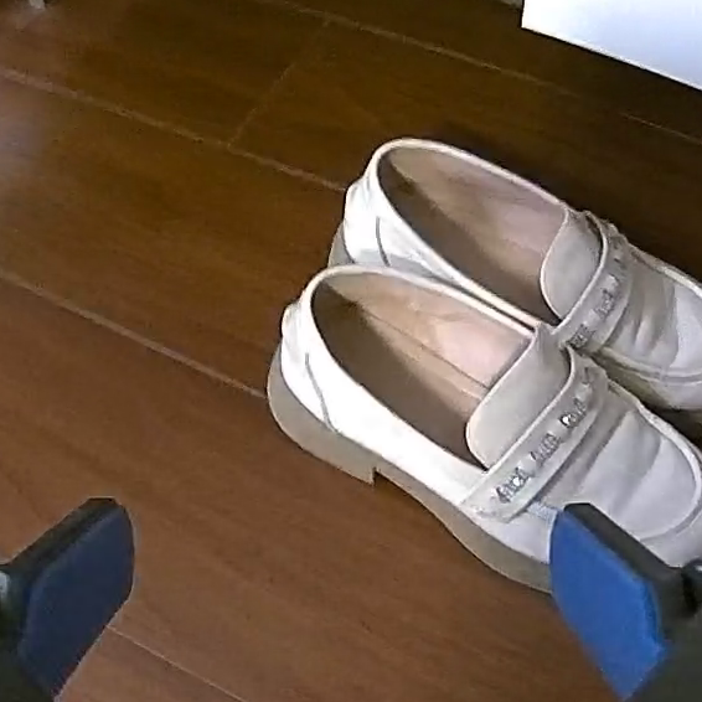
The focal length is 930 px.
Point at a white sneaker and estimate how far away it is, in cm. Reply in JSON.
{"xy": [407, 381], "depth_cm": 42.6}
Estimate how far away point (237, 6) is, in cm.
66.2
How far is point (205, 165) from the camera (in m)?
0.574
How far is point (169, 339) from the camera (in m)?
0.504
